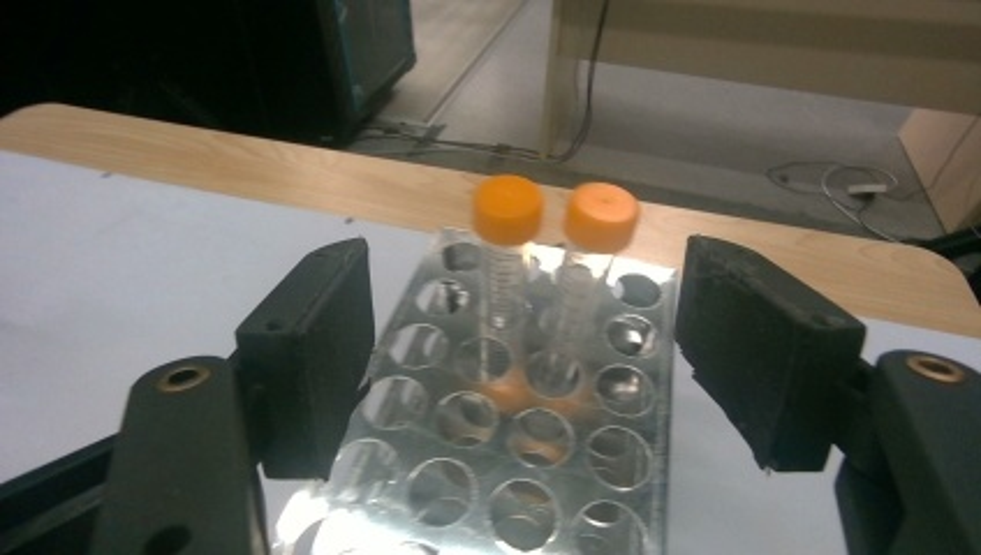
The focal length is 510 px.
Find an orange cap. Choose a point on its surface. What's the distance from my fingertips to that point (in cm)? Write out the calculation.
Where the fingertips would meet: pixel (529, 306), depth ≈ 11.2 cm
Orange cap: pixel (510, 202), depth ≈ 14.4 cm
Forward = object depth − fingertip depth = 14.4 − 11.2 = 3.2 cm
Right of the fingertips ≈ -0.3 cm
Down from the fingertips ≈ -2.8 cm
Distance = √(forward² + right² + down²) = √(3.2² + (-0.3)² + (-2.8)²) = 4.3 cm
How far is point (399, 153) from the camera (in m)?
1.645
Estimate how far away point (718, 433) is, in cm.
23.3
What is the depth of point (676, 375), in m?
0.255
